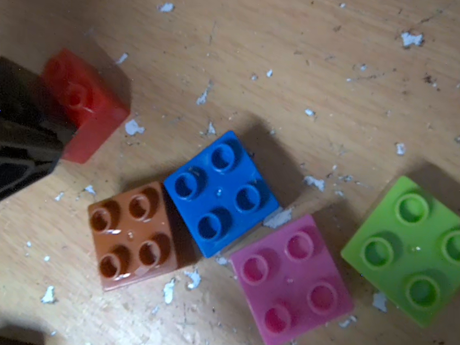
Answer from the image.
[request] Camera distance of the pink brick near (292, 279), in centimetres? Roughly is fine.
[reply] 12
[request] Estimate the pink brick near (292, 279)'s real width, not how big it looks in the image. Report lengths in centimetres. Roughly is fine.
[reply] 3
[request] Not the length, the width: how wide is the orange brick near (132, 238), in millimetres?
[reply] 31
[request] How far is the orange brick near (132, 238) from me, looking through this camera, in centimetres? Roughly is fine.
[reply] 14
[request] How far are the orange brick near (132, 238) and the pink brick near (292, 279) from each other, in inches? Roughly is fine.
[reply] 2
